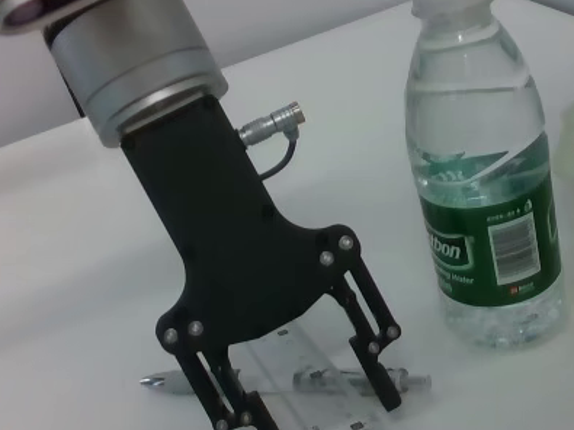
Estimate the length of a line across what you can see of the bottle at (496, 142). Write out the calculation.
Physical size ≈ 5.7 cm
Endpoints: (410, 157), (545, 135)
Apparent size = sqrt((545 - 410)^2 + (157 - 135)^2) = 137 px
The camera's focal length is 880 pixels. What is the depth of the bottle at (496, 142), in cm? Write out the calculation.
Distance from the camera = focal length * physical size / apparent size = 880 * 5.7 / 137 = 36.6 cm
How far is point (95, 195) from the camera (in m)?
0.665
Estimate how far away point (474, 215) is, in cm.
37.0
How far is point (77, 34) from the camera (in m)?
0.301
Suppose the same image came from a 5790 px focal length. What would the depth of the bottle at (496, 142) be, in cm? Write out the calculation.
Distance from the camera = focal length * physical size / apparent size = 5790 * 5.7 / 137 = 240.9 cm
